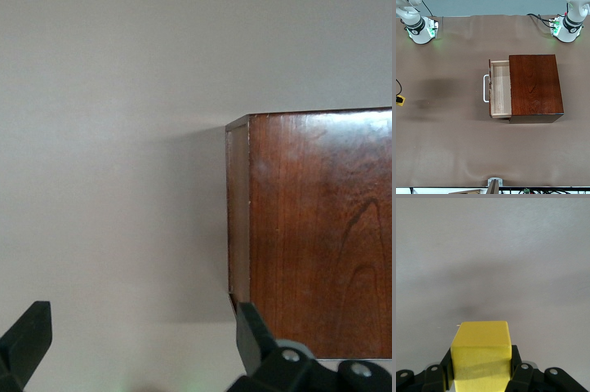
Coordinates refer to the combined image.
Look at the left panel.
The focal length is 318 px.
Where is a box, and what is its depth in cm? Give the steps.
Position in the image: (332, 229)
Edge pixels: (323, 111), (323, 357)
Size in the image = 357 - 111 = 246 px
Physical size ≈ 33.8 cm
Distance = focal length · physical size / size in the image = 318 · 33.8 / 246 = 43.7 cm
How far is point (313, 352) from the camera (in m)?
0.44
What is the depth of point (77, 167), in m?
0.64
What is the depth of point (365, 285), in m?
0.42
